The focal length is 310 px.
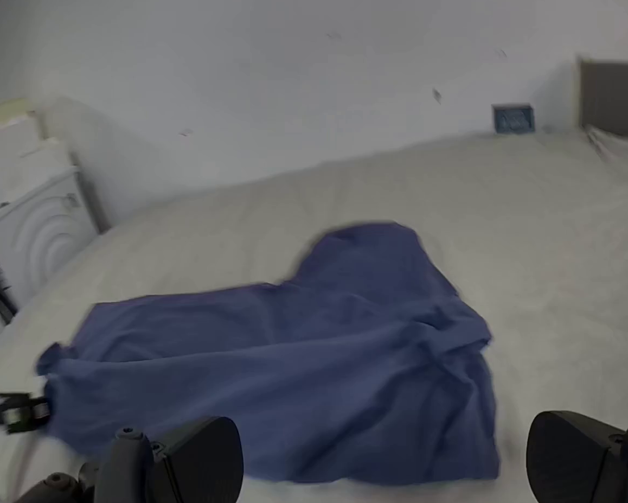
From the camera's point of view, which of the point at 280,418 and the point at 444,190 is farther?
the point at 444,190

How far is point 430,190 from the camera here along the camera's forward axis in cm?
57.9

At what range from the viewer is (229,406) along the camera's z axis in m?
0.24

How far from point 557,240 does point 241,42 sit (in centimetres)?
119.5

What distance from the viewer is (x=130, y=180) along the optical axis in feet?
4.28

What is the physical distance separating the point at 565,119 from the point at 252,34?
1286 mm

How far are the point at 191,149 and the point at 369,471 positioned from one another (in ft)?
4.28

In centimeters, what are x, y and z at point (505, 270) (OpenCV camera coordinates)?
(22.2, 2.0, 31.1)

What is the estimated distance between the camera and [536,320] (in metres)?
0.23

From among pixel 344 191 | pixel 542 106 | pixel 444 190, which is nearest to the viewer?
pixel 444 190

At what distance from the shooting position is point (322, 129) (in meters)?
1.11

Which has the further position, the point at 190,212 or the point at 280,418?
the point at 190,212

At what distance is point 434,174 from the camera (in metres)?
0.65

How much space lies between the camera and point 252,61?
40.32 inches

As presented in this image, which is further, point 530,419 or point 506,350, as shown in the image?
point 506,350

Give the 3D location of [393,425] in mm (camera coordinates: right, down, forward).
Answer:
(51, 122, 189)

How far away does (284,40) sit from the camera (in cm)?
97.7

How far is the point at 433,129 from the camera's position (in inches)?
41.24

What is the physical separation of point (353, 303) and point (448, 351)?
0.404ft

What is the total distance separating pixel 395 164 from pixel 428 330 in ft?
2.17

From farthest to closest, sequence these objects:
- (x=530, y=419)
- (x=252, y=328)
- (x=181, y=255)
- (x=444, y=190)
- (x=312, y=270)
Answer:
(x=181, y=255) → (x=444, y=190) → (x=312, y=270) → (x=252, y=328) → (x=530, y=419)

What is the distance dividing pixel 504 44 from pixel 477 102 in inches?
10.62

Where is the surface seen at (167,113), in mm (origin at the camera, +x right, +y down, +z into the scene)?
(-635, -566, 1148)
